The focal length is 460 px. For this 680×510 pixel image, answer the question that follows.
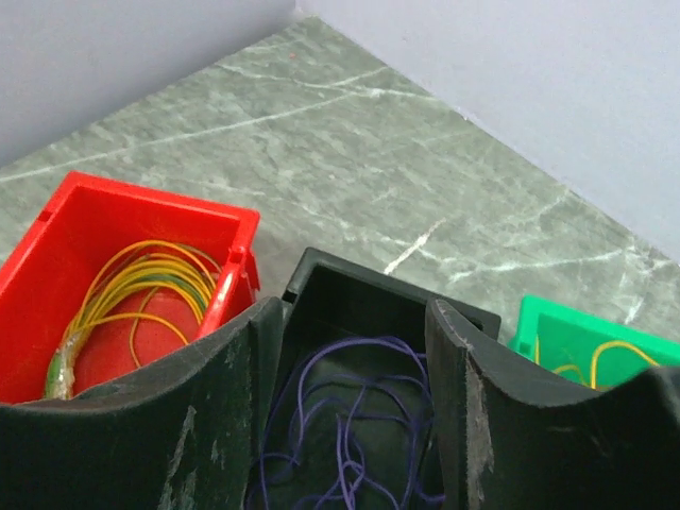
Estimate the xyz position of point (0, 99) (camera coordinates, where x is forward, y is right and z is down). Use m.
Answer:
(0.371, -0.262, -0.120)

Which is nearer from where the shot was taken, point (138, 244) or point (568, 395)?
point (568, 395)

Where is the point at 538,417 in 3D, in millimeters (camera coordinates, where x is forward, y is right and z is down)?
(50, 22, 18)

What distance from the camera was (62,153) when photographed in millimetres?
395

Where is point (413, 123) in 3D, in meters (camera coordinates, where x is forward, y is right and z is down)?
(0.447, 0.073, -0.128)

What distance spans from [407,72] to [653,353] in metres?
0.356

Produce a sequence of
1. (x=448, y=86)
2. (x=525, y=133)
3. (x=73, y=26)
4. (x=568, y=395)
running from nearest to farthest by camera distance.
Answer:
(x=568, y=395) < (x=73, y=26) < (x=525, y=133) < (x=448, y=86)

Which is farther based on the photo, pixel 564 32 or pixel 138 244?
pixel 564 32

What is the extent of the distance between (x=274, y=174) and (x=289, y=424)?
0.207 meters

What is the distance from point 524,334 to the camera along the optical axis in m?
0.253

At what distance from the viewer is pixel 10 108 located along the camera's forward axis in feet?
1.243

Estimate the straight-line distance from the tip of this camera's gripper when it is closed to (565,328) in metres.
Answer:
0.173

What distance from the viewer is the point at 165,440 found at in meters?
0.068

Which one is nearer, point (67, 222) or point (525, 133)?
point (67, 222)

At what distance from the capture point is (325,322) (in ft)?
1.056

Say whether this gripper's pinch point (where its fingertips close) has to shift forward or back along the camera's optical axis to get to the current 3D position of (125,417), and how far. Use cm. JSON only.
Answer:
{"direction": "back", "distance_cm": 9.1}

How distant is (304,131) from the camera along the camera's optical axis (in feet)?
1.409

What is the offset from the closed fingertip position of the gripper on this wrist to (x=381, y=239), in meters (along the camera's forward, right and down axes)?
(0.224, 0.030, -0.030)

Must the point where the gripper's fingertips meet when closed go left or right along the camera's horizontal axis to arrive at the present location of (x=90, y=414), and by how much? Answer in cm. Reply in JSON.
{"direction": "left", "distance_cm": 3.2}

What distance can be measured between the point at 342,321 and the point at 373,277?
5.8cm

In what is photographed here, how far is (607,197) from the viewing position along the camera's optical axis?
1.313ft

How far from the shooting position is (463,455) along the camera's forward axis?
9.0 centimetres

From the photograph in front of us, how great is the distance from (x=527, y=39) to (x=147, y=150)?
1.101 ft

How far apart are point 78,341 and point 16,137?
8.05 inches

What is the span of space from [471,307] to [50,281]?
0.245m

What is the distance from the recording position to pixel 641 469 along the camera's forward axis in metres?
0.037

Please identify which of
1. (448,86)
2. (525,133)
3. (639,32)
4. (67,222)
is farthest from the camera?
(448,86)
